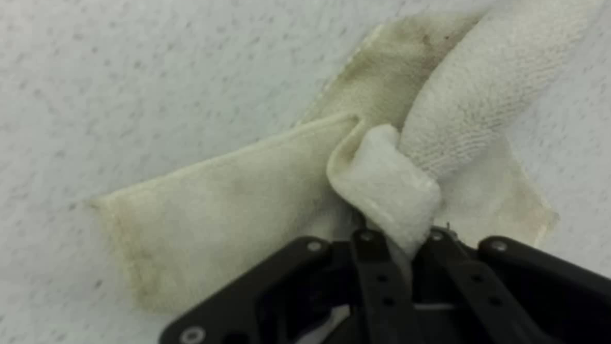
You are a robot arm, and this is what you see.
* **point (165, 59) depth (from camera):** 0.142 m.
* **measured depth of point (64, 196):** 0.143 m.
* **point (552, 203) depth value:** 0.218 m.
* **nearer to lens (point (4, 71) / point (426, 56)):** Point (4, 71).
